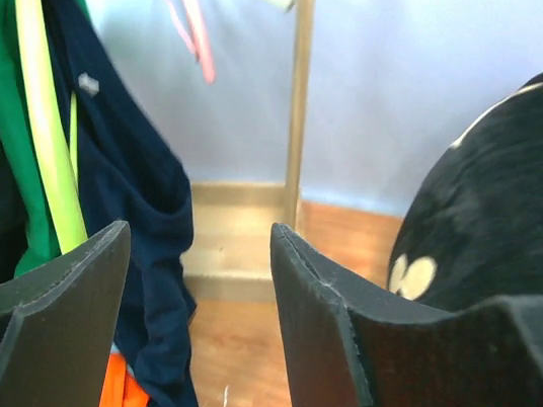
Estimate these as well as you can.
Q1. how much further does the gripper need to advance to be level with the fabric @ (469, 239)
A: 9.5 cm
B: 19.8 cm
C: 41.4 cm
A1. A: 9.5 cm

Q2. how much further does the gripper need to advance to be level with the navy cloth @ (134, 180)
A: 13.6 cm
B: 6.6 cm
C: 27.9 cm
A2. A: 13.6 cm

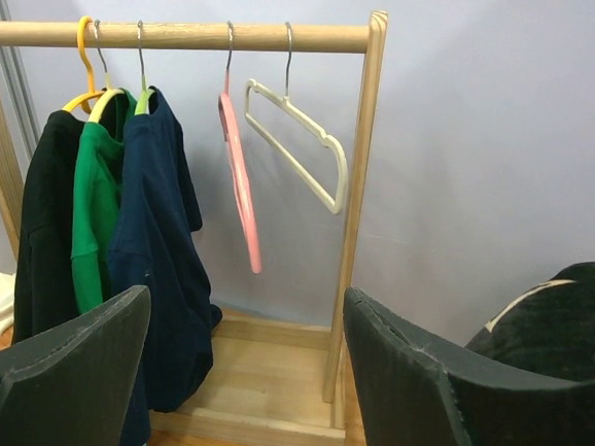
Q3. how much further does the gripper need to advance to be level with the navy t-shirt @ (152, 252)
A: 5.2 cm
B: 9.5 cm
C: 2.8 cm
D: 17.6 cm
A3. D: 17.6 cm

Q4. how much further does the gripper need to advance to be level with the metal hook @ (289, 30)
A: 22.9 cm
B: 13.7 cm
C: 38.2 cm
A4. C: 38.2 cm

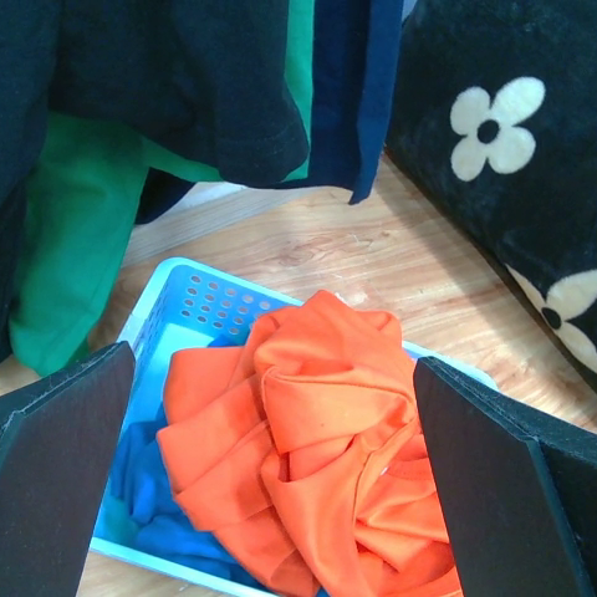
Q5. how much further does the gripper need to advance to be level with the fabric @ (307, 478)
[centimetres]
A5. 1.4 cm

